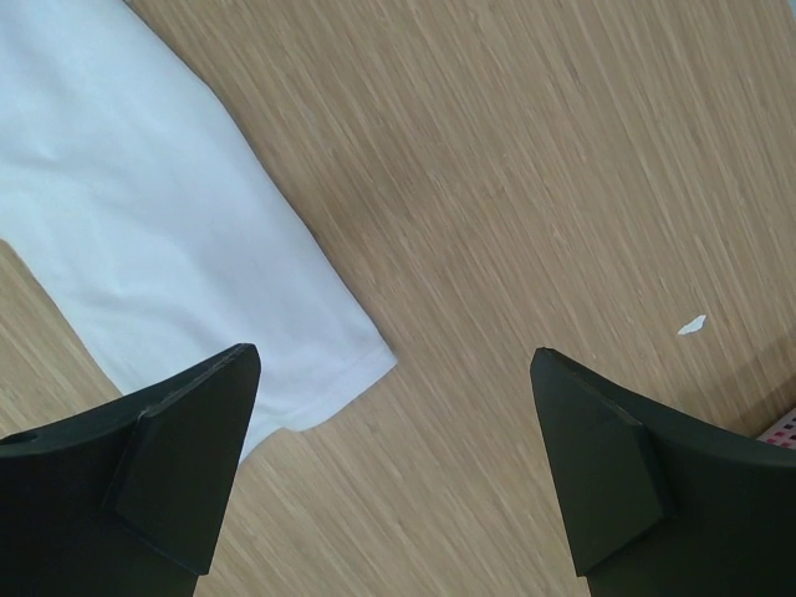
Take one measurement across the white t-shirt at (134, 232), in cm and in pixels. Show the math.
Real size ≈ 14.1 cm
Edge pixels: (51, 297), (246, 146)
Size in the image = √((246 - 51)² + (297 - 146)²) = 247 px
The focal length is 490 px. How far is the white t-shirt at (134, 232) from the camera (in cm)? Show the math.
Distance from the camera = focal length · real size / size in the image = 490 · 14.1 / 247 = 28.0 cm
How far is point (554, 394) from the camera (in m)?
0.127
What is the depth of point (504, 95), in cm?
33.9
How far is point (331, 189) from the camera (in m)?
0.322
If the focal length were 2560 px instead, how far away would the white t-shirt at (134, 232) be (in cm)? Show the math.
Distance from the camera = focal length · real size / size in the image = 2560 · 14.1 / 247 = 146.1 cm
